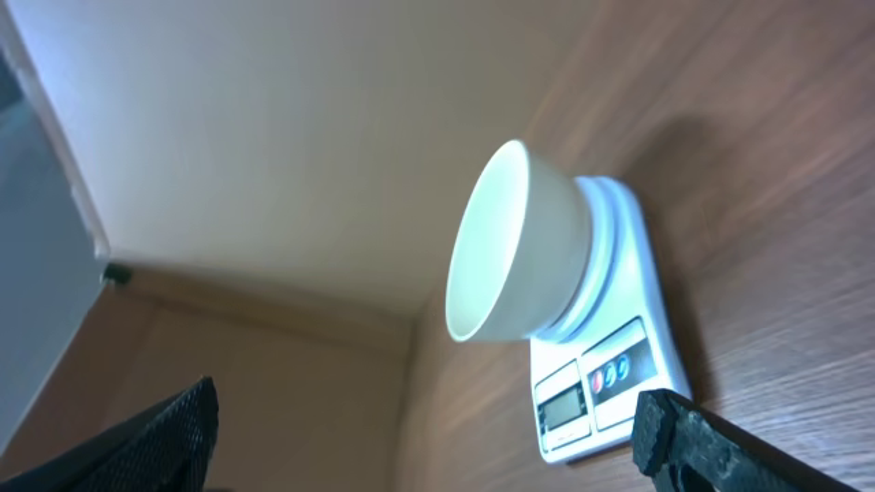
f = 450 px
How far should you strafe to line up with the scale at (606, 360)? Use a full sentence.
The arm's lateral step to align the jaws with the scale at (606, 360) is 115 millimetres right.
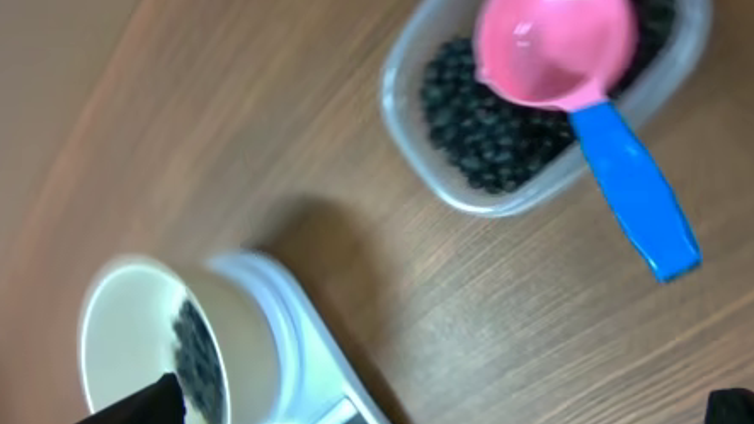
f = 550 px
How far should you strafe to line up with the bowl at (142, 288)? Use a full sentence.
The arm's lateral step to align the jaws with the bowl at (142, 288) is 240 millimetres left.
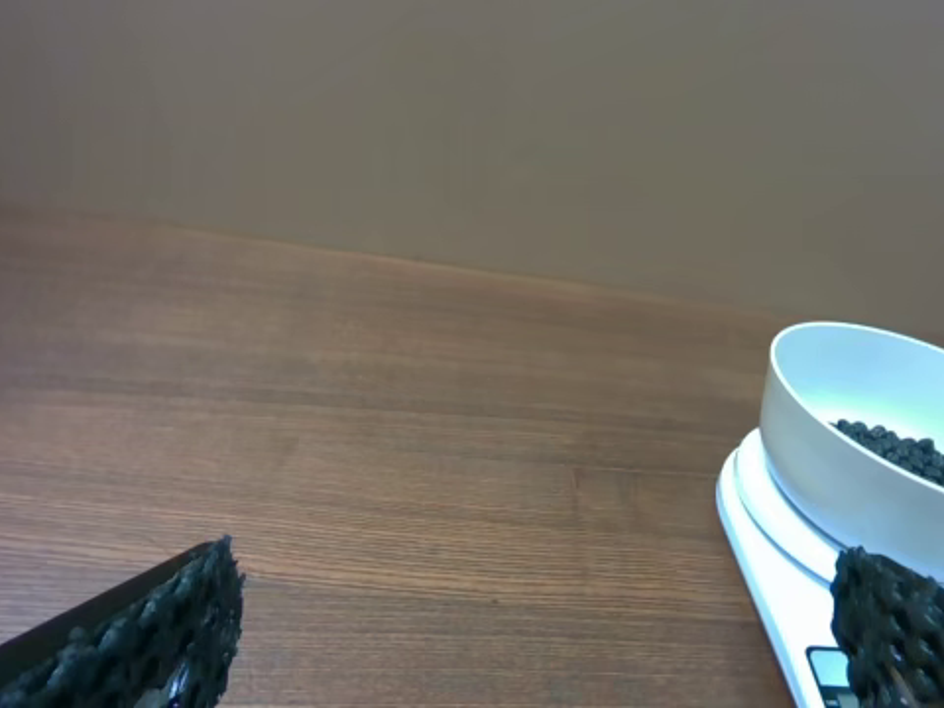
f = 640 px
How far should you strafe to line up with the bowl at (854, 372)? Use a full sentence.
The arm's lateral step to align the jaws with the bowl at (854, 372) is 186 millimetres right.
